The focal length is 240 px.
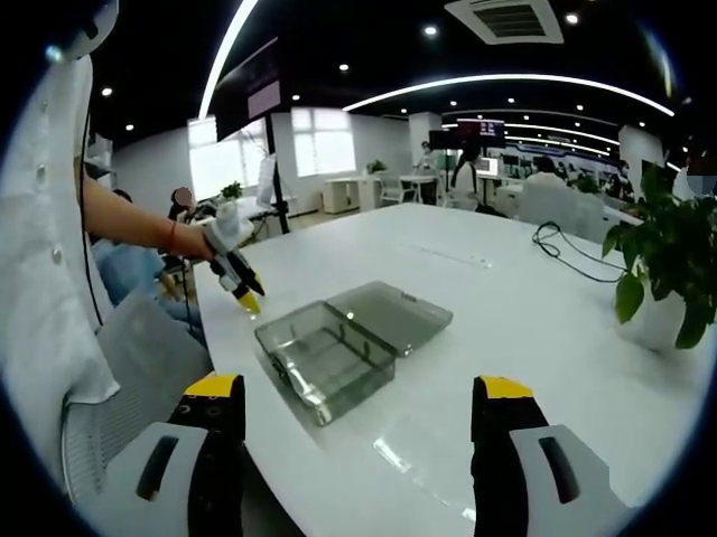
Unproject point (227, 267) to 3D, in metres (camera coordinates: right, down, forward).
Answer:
(-0.227, -0.011, 0.366)

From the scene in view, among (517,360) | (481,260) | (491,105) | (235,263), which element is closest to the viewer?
(517,360)

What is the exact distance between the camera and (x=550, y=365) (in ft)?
0.741

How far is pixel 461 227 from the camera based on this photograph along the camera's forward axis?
82.3 cm

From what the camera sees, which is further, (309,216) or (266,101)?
(309,216)

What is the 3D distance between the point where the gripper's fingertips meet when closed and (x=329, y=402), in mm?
100

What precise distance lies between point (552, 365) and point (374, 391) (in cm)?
24.6

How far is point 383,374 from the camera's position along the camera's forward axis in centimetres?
24.4

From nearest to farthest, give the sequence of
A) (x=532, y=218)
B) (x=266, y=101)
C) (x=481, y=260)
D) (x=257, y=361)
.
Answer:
(x=257, y=361) → (x=481, y=260) → (x=266, y=101) → (x=532, y=218)

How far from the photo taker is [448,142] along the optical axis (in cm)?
317.2

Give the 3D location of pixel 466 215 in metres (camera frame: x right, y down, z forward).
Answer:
(0.507, -0.279, 1.021)

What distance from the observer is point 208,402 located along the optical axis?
10.0cm

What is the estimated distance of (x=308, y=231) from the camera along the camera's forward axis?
3.077 feet

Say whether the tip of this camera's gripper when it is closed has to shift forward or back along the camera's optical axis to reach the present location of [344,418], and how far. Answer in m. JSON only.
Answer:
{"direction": "forward", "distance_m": 0.093}

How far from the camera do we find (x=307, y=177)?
16.614 ft

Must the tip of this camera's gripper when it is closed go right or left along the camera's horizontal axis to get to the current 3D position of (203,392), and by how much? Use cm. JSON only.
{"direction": "left", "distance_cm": 9.8}

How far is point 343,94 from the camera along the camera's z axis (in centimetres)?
434.5

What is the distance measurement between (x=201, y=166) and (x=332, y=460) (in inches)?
212.83

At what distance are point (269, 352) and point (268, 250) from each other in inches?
23.02

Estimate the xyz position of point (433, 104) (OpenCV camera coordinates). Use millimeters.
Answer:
(1848, -4267, 4642)

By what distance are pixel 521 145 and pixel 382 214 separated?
619.8 centimetres

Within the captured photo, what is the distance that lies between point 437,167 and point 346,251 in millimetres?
3739

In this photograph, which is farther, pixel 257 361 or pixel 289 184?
pixel 289 184

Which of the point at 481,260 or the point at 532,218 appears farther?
the point at 532,218

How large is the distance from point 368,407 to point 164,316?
31.8 cm

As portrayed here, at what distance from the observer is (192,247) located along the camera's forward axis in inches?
12.87

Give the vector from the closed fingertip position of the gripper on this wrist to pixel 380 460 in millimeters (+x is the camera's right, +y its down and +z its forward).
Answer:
(15, 112, 45)
